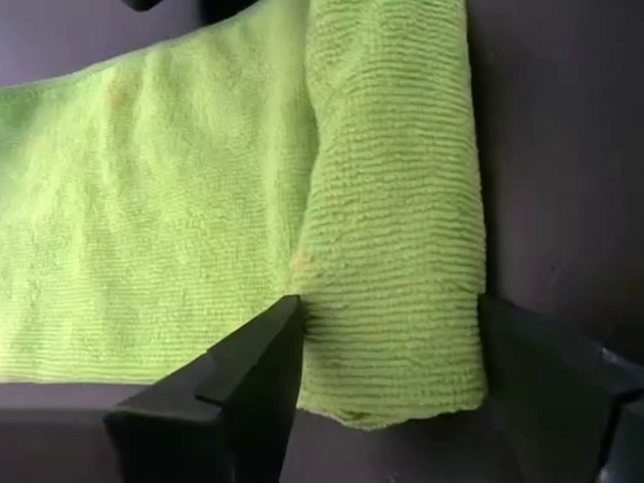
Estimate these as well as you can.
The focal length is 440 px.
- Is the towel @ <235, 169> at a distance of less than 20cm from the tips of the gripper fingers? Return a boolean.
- True
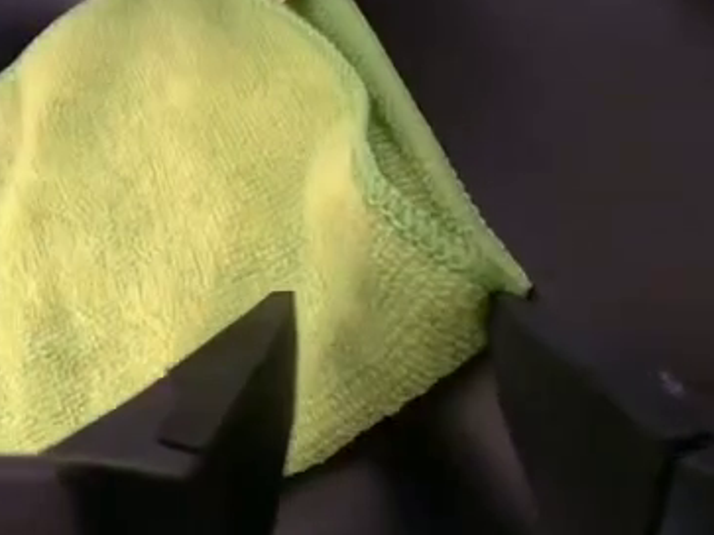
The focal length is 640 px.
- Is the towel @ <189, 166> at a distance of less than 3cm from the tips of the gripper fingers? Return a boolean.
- False
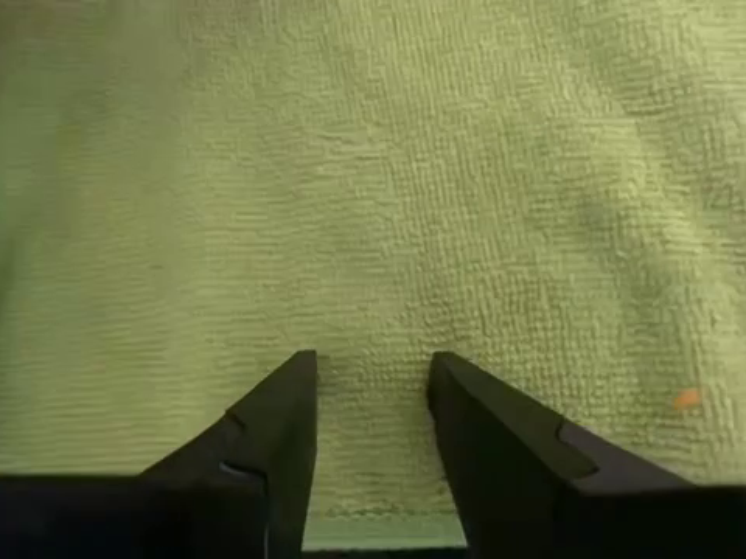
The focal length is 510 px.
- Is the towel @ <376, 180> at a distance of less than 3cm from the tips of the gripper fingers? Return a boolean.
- False
